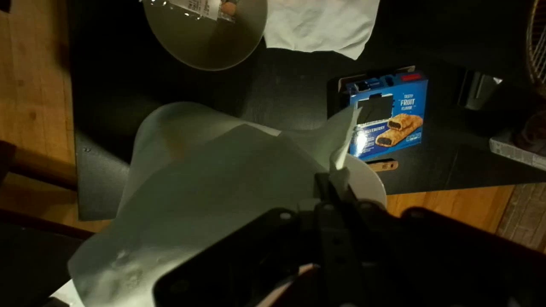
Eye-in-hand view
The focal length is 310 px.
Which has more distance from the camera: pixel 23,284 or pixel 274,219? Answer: pixel 23,284
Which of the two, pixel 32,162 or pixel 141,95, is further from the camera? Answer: pixel 32,162
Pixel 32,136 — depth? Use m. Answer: 1.103 metres
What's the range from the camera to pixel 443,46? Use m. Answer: 0.531 metres
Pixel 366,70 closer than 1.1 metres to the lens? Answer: yes
